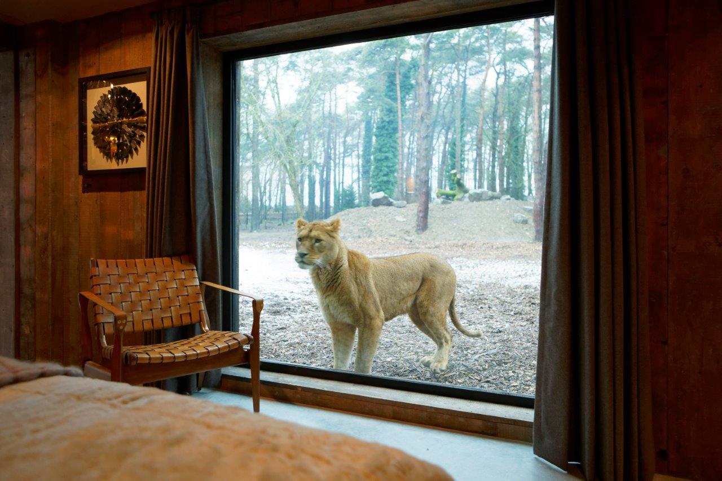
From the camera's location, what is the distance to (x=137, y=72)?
3.23m

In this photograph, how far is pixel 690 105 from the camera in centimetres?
203

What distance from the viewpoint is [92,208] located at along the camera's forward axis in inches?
136

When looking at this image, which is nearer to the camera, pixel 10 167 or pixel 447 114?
pixel 447 114

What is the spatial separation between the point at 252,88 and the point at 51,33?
1584 millimetres

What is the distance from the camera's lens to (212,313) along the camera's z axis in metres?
3.03

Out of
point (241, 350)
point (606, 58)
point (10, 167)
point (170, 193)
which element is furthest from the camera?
point (10, 167)

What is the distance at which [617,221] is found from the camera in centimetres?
200

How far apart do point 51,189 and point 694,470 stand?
419cm

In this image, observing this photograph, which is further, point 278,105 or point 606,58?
point 278,105

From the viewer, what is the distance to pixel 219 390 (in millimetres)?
3084

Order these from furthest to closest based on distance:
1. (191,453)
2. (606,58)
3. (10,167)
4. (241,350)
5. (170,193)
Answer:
(10,167) → (170,193) → (241,350) → (606,58) → (191,453)

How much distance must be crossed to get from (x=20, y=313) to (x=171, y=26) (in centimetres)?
240

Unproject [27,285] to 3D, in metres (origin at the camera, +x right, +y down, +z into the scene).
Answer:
(-2.47, 0.33, 3.55)

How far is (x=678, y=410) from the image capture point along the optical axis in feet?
6.68

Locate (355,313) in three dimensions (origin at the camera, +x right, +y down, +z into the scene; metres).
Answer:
(-0.03, 0.45, 2.99)

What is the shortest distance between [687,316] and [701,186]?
0.55 meters

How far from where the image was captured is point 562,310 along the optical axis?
2.07 meters

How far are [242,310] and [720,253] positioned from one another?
273 centimetres

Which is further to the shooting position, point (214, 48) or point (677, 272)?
point (214, 48)

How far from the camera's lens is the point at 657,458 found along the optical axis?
6.80ft

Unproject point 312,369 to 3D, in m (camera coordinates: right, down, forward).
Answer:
(-0.31, 0.82, 3.05)

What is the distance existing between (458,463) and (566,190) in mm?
1291
